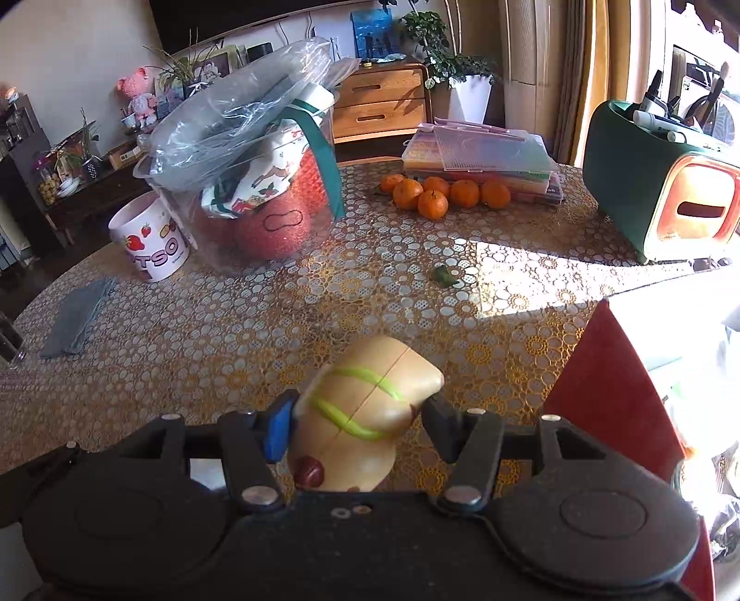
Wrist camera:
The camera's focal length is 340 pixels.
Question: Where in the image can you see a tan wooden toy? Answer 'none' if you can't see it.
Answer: (366,412)

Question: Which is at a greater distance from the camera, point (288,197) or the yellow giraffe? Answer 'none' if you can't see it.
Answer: none

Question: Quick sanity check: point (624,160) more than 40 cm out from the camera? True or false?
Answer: False.

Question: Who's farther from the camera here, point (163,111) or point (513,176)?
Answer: point (163,111)

